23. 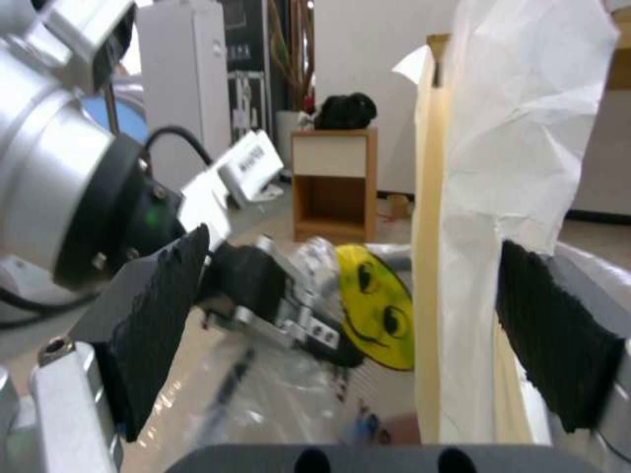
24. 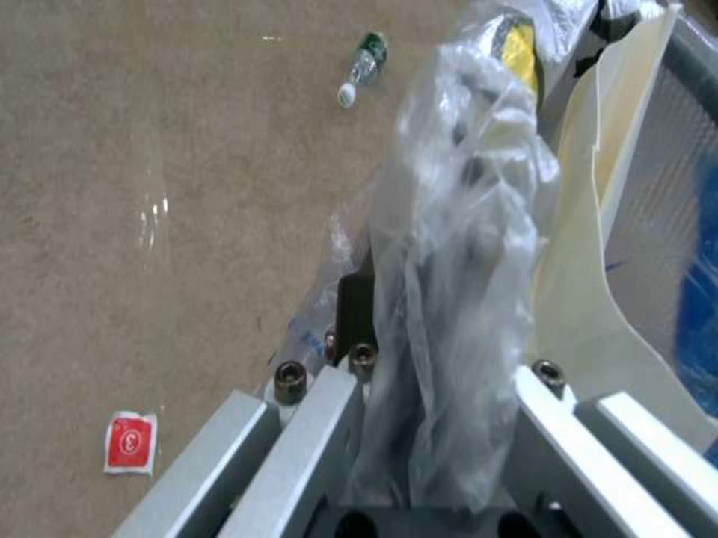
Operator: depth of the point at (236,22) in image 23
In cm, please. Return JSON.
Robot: {"result_cm": 254}
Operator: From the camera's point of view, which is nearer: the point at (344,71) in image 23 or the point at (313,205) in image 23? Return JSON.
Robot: {"result": "point at (313,205) in image 23"}
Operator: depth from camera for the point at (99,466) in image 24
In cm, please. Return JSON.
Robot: {"result_cm": 38}
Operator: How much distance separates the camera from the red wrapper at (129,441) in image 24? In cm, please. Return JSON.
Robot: {"result_cm": 40}
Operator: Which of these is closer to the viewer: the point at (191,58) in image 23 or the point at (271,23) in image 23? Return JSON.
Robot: {"result": "point at (191,58) in image 23"}
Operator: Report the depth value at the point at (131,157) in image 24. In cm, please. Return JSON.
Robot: {"result_cm": 54}
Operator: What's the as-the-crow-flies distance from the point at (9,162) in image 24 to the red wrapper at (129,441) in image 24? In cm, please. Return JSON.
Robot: {"result_cm": 34}
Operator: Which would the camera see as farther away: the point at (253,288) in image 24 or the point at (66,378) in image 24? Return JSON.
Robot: {"result": "point at (253,288) in image 24"}
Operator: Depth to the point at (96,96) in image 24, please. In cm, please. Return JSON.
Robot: {"result_cm": 56}
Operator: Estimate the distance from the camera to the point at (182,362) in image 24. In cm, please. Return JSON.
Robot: {"result_cm": 45}
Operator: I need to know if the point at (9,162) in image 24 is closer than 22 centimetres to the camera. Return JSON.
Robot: {"result": false}
